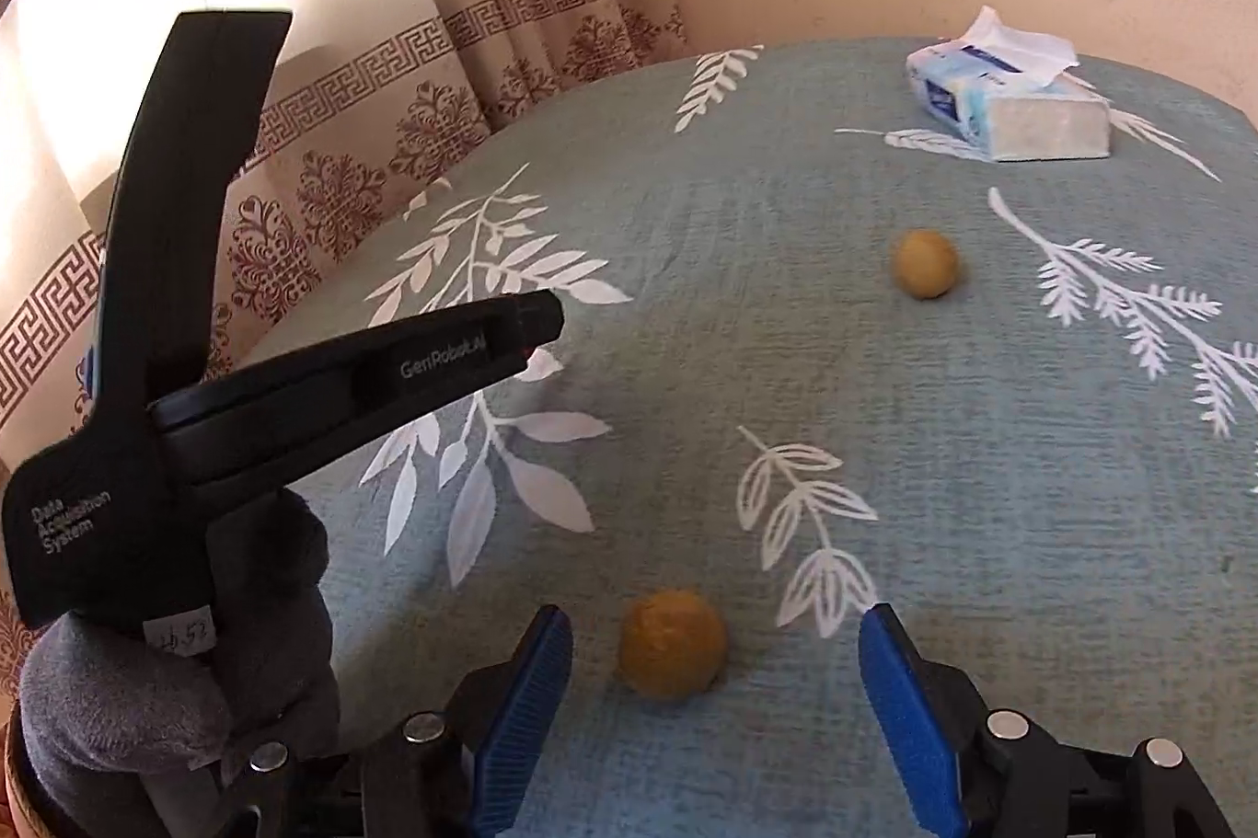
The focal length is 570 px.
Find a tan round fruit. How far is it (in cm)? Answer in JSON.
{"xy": [674, 644], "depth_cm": 12.5}
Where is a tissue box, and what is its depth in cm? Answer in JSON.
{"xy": [1012, 105], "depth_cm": 23.0}
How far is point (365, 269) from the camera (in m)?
0.352
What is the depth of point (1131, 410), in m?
0.149
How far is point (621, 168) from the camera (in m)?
0.346
